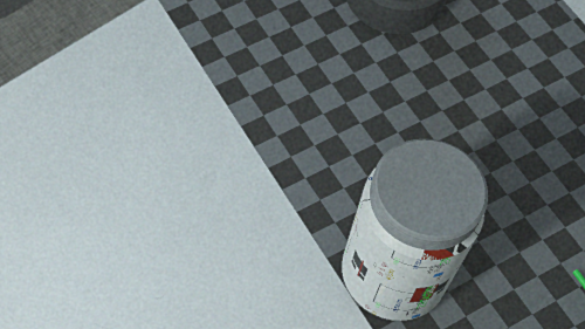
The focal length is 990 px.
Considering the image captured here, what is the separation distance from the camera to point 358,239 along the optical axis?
0.55m

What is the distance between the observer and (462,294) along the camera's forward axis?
0.61m

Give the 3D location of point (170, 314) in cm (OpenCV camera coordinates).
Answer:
(-7.3, 8.9, 58.9)

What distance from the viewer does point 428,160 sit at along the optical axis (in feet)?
1.70

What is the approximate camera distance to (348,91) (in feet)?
2.21

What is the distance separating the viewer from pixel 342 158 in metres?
0.65

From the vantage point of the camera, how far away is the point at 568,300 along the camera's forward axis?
2.015 ft

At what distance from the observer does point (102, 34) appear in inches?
26.84

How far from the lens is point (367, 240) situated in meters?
0.53

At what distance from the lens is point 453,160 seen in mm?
520
